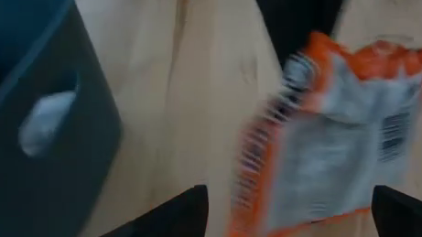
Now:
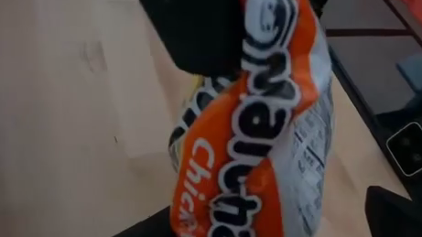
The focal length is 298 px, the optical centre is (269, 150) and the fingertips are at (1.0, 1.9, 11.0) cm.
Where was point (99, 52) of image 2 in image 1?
[253, 65]
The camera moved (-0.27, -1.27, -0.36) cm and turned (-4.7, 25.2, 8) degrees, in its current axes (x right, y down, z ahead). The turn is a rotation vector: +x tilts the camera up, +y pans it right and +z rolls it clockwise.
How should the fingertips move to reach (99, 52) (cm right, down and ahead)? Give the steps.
Same point in image 1: (253, 65)
Lens distortion: small
Without the rotation = (253, 65) rotated by (4.7, -25.2, -8) degrees = (89, 37)
Shift in y = 37 - 52 = -15 px
Pixels from centre = 37 - 150 = -113 px
Depth = (focal length · move down - pixels from centre · move ahead) / shift = (298 · (-1.27) - (-113) · (-0.36)) / (-15) = (-378.46 - 40.68) / (-15) = -419.14 / (-15) = 27.9 cm
Right of the camera ≈ -16.1 cm
Down from the camera ≈ -9.3 cm
Offset = (right, down, depth) - fingertips = (-16.1, -9.3, 27.9) - (1.0, 1.9, 11.0) = (-17.1, -11.2, 16.9) cm
Would the fingertips close on that exact spot? no
